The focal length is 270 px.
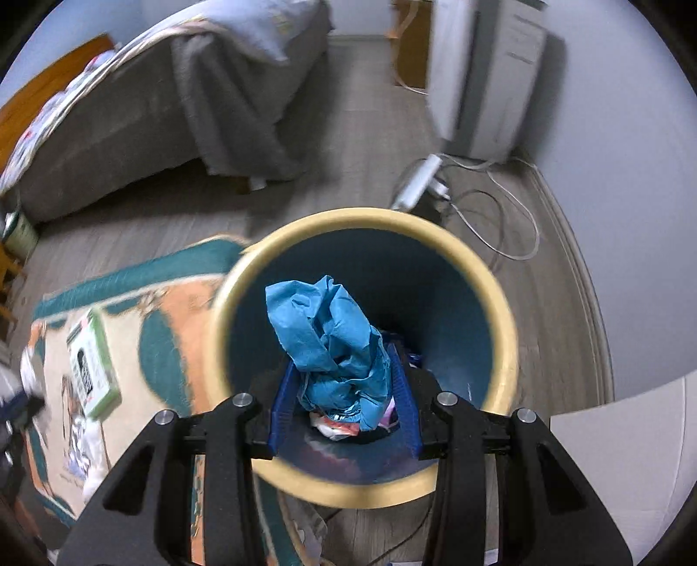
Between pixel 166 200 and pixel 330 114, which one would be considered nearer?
pixel 166 200

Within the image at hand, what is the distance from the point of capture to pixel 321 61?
1.335 meters

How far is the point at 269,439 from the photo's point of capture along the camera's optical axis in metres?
0.064

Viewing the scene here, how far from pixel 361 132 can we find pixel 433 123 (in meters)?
0.276

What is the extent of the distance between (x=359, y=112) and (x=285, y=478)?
1.085m

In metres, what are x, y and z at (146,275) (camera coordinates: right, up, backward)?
(-0.240, 0.012, -0.259)

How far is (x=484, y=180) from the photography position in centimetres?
66.5

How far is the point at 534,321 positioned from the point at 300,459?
0.519 m

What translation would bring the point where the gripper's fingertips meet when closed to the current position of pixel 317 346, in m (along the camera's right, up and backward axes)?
(-0.012, 0.013, 0.030)

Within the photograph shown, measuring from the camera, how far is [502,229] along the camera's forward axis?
0.579 meters

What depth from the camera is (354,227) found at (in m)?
0.259

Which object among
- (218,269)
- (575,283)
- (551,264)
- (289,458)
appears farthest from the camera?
(551,264)

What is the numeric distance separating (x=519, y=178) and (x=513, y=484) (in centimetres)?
89.3

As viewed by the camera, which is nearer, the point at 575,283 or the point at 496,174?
the point at 575,283

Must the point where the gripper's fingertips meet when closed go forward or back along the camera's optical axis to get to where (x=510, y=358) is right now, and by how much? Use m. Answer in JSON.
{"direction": "forward", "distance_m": 0.050}

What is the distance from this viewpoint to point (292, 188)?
0.667 metres

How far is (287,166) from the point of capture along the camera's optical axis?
0.645m

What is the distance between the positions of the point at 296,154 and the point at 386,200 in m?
0.335

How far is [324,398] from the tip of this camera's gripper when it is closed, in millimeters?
27

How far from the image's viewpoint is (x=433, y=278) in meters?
0.270

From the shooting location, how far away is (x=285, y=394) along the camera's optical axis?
8.4 cm

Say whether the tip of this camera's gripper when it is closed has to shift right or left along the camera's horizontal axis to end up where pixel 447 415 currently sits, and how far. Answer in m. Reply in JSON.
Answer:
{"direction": "right", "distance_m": 0.030}

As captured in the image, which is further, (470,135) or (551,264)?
(470,135)

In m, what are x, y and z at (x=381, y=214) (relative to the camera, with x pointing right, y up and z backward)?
(0.035, 0.069, -0.253)

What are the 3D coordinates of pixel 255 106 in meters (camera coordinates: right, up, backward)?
(-0.203, 0.406, -0.483)

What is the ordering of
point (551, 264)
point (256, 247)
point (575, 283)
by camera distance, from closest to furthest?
point (256, 247) → point (575, 283) → point (551, 264)

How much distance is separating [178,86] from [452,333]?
646 millimetres
